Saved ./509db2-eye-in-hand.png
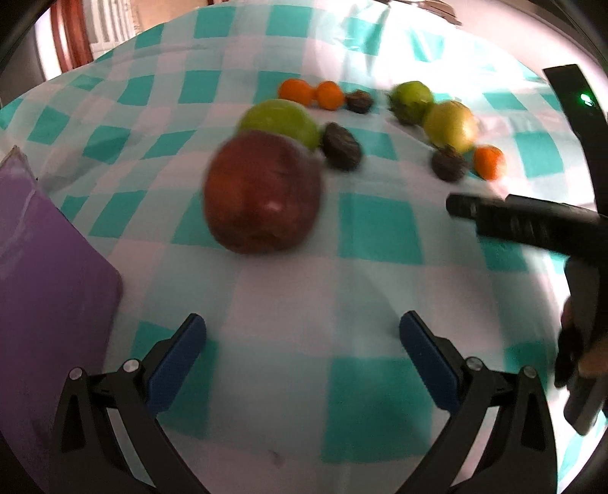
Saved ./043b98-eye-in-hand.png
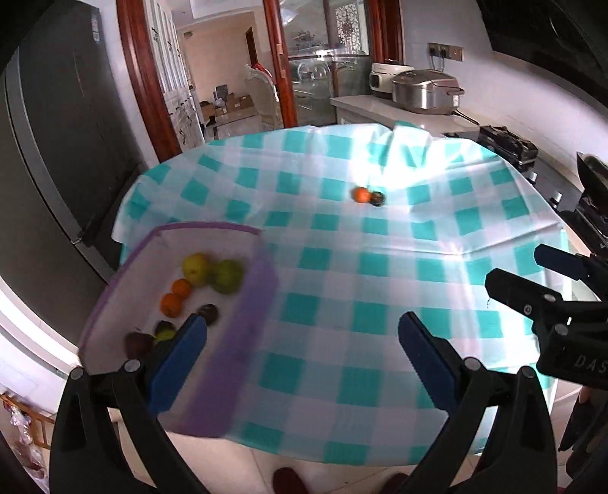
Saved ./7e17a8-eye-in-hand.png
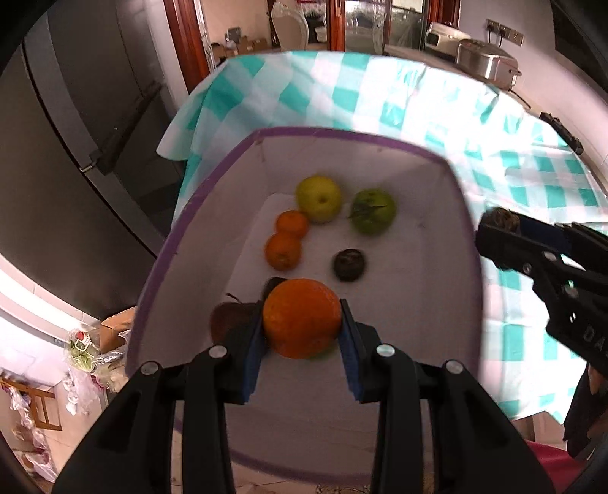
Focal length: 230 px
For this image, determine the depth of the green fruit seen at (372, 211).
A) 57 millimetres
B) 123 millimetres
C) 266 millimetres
C) 266 millimetres
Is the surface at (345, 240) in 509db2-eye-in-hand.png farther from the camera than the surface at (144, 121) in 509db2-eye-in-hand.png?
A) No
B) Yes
A) No
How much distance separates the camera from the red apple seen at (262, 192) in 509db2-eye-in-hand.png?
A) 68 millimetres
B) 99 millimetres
B) 99 millimetres
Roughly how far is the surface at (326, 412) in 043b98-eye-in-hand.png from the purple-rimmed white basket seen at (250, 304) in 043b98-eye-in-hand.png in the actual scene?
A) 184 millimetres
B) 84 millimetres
A) 184 millimetres
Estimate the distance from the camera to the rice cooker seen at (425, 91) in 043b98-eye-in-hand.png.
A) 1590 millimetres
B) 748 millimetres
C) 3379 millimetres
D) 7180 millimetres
B) 748 millimetres
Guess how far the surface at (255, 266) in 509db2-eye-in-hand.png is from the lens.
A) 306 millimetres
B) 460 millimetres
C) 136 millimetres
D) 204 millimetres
C) 136 millimetres
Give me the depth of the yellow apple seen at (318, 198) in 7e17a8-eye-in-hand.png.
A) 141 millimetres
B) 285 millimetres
B) 285 millimetres
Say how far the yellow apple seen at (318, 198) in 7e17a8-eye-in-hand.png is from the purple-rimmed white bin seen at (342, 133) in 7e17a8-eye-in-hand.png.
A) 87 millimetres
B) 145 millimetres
A) 87 millimetres
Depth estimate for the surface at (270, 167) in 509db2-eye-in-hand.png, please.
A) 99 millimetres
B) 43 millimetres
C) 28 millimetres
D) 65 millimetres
A) 99 millimetres
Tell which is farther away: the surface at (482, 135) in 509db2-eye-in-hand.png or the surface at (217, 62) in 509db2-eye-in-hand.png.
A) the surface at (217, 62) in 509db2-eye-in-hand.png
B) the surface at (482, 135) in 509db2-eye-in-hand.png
A) the surface at (217, 62) in 509db2-eye-in-hand.png
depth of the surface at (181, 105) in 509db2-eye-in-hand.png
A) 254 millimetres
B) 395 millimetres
A) 254 millimetres
